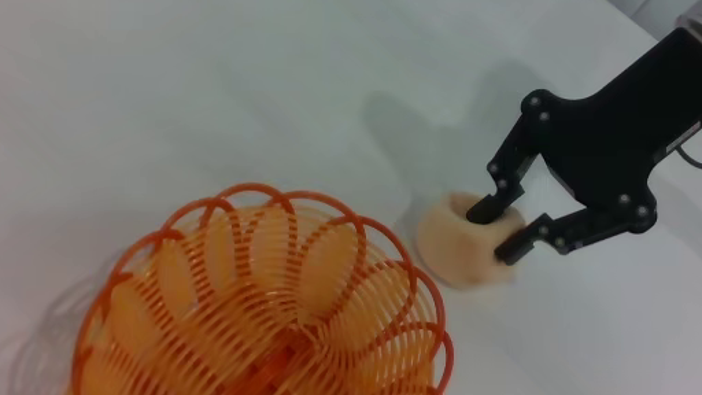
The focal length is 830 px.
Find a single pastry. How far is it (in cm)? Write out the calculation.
Location: (468, 240)
Edge pixels: (417, 229), (496, 248)
Size in the image = sqrt((496 - 417)^2 + (248 - 229)^2) = 81 px
True size ≈ 4.5 cm
Distance = focal length * true size / size in the image = 830 * 4.5 / 81 = 46.1 cm
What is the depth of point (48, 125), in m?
0.394
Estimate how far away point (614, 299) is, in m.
0.530
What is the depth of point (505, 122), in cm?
60.7
